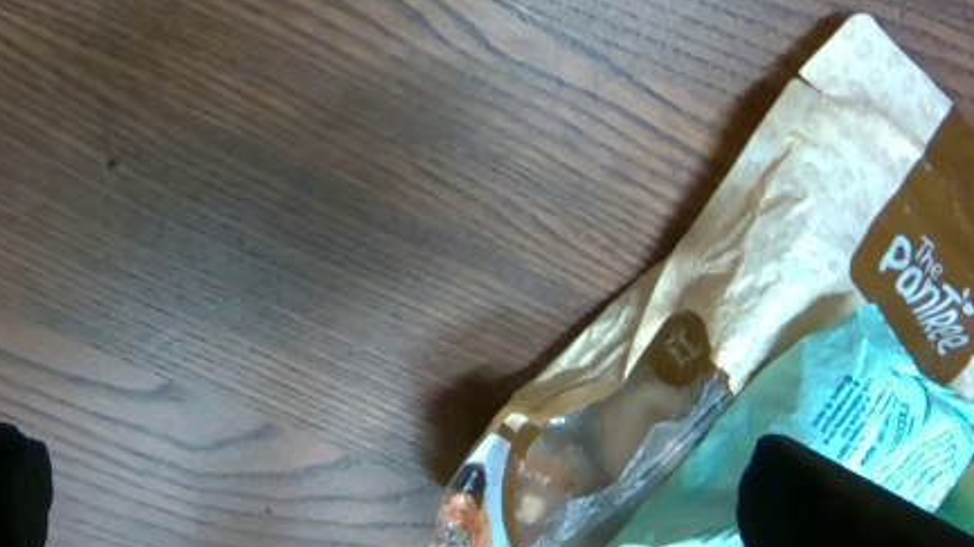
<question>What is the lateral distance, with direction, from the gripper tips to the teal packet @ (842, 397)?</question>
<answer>right 12.6 centimetres</answer>
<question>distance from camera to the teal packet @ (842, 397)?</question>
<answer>19.9 centimetres</answer>
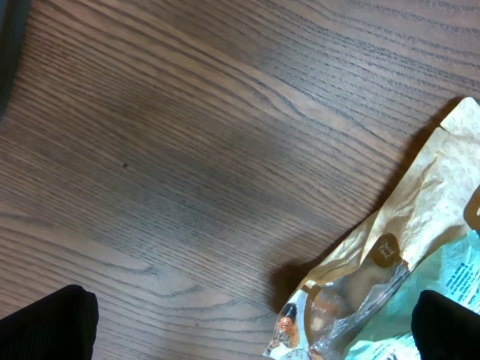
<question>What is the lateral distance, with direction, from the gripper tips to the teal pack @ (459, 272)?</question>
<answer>right 12.6 centimetres</answer>
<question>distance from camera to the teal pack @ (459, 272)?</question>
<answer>19.9 centimetres</answer>
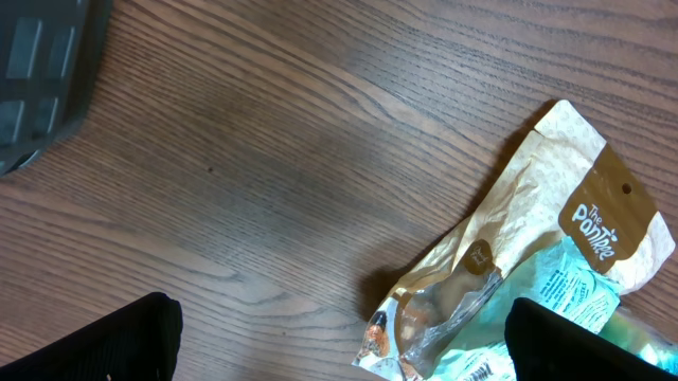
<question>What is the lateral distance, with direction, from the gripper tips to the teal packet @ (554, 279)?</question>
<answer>right 12.6 centimetres</answer>
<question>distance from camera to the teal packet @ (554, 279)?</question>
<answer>19.8 centimetres</answer>
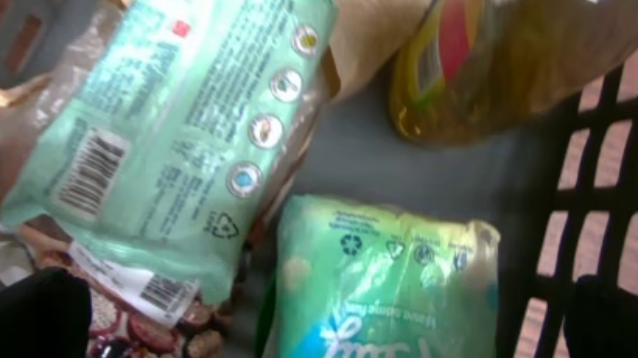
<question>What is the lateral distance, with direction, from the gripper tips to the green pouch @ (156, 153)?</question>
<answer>left 5.6 centimetres</answer>
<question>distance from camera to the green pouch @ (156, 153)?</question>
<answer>17.3 centimetres</answer>
